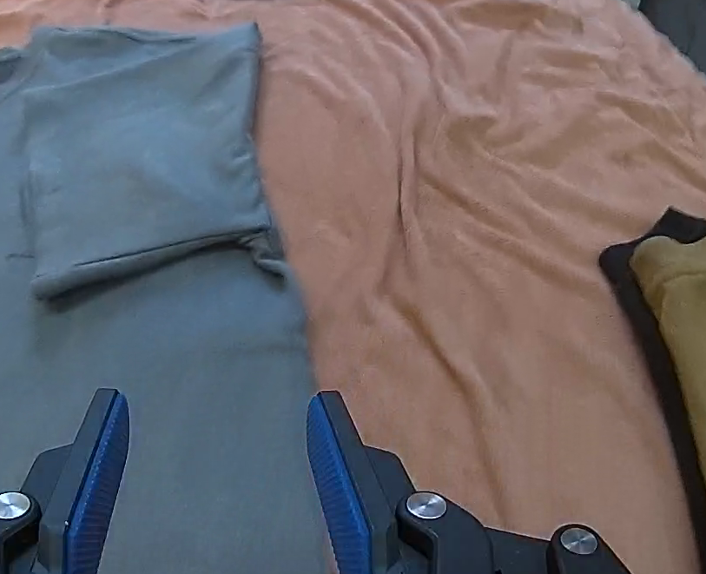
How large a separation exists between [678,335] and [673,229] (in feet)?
0.29

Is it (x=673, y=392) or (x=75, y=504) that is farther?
(x=673, y=392)

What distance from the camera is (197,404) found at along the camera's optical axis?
25.1 cm

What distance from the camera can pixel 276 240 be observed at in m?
0.30

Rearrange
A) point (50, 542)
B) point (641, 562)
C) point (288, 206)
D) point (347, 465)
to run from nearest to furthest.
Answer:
point (50, 542) < point (347, 465) < point (641, 562) < point (288, 206)

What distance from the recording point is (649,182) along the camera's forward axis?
14.16 inches

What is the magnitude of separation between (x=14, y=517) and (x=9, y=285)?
256 millimetres

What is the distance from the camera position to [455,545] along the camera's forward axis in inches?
3.04

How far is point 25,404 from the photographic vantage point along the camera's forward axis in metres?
0.24

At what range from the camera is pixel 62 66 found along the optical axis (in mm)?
385

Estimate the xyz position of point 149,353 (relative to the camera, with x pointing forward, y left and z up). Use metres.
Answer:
(0.261, 0.101, -0.034)

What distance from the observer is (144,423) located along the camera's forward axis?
243mm

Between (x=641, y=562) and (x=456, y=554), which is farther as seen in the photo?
(x=641, y=562)

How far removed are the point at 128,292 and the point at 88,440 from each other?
202mm

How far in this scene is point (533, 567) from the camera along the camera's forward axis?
7.9 cm

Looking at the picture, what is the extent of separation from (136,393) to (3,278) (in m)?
0.12

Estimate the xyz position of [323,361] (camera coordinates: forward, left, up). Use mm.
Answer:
(270, 14, -37)

